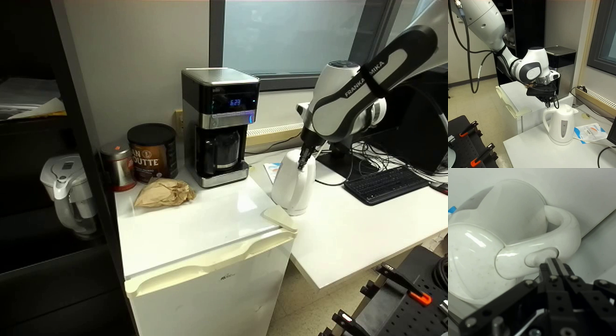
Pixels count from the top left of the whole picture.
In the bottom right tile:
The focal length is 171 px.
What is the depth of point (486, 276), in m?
0.191
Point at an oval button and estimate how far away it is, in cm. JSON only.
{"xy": [536, 258], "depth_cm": 17.9}
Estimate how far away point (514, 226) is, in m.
0.213
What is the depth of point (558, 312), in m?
0.088
